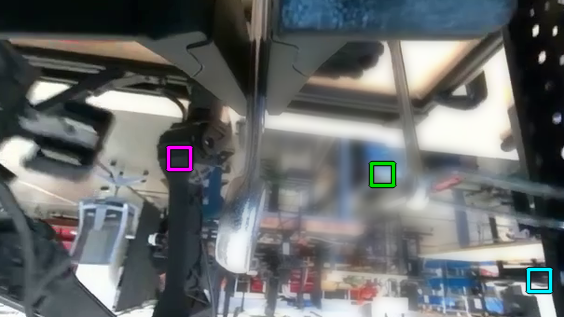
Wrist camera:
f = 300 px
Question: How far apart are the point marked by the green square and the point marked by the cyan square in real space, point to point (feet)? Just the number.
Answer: 9.8

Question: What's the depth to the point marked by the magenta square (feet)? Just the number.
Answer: 1.4

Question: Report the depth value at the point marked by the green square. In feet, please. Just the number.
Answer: 5.9

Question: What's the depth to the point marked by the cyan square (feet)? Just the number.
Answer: 10.9

